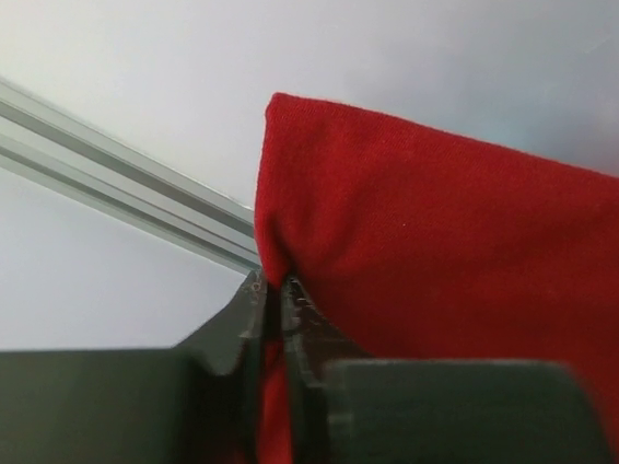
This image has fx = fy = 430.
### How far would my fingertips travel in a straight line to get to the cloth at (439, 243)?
2.2 in.

